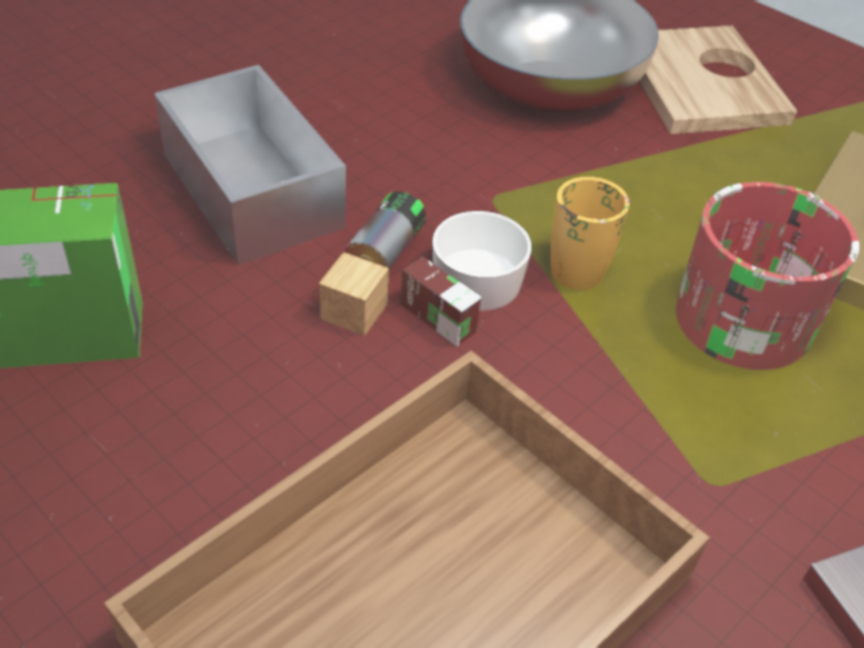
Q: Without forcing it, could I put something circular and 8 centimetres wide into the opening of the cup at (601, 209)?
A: No
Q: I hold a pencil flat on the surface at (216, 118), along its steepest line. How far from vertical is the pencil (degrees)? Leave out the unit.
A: 0
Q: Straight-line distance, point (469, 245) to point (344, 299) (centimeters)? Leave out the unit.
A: 12
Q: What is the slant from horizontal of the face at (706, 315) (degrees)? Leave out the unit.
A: 89
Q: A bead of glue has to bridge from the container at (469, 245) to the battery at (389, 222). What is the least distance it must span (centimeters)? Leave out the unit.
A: 2
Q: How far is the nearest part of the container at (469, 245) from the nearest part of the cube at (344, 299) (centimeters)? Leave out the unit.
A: 3
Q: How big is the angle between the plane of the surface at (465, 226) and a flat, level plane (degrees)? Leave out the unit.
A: 86
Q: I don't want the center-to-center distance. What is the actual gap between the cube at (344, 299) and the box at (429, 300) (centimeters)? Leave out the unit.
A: 1
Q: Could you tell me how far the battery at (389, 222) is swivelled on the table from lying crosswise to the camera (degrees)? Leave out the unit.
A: 66
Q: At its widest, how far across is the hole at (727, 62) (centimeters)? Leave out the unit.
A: 5
